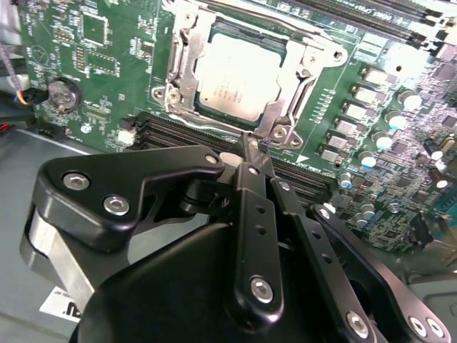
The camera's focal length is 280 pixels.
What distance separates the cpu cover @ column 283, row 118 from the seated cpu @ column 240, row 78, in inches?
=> Roughly 1.4in in a straight line.
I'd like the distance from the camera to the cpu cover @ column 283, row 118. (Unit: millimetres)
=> Close to 170mm.
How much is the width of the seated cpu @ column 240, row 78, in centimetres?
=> My estimate is 4.5cm.
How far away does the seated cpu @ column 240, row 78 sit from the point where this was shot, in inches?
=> Roughly 6.3in.
